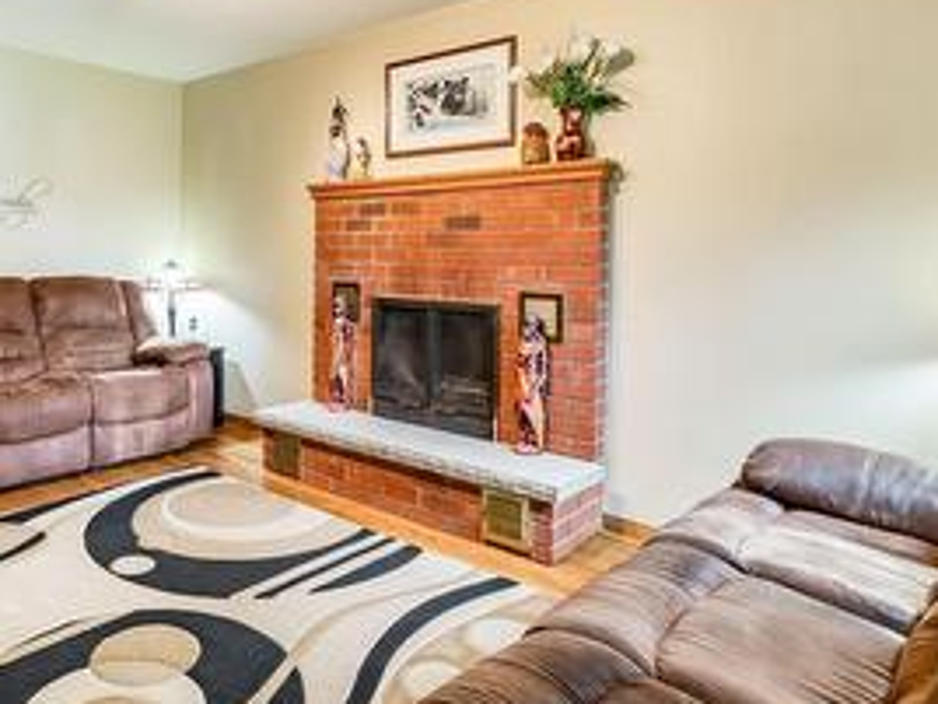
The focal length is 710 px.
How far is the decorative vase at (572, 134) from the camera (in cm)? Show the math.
Opposite edges: (572, 106), (572, 161)
Physical span ≈ 23.9 cm
Apparent span = 161 - 106 = 55 px
Distance = focal length × physical span / apparent span = 710 × 23.9 / 55 = 308.5 cm
